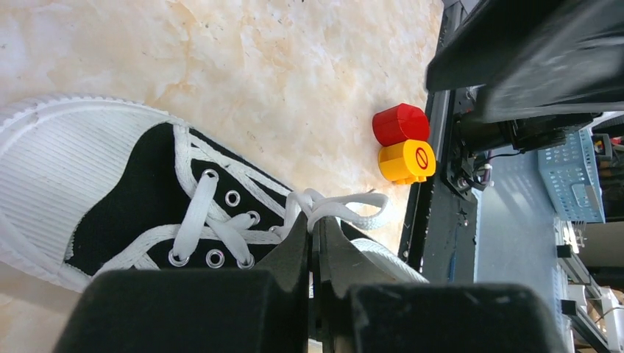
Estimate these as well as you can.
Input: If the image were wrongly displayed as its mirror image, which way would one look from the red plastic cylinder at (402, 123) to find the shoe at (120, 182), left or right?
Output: right
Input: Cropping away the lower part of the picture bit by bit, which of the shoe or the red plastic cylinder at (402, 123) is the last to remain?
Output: the red plastic cylinder
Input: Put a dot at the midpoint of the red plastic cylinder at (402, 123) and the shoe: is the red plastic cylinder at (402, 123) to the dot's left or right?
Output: right
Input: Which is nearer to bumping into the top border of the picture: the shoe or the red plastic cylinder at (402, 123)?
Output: the red plastic cylinder
